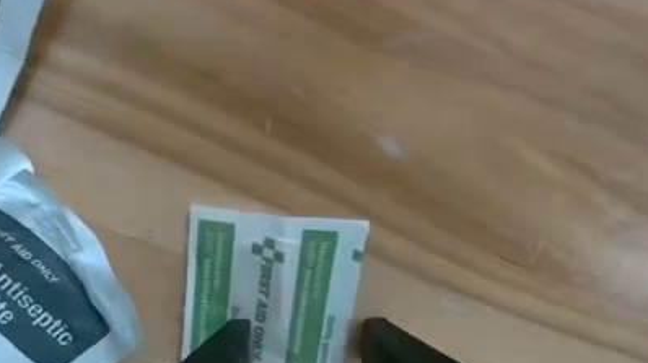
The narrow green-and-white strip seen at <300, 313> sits 0.3 inches from the gripper's fingertips.
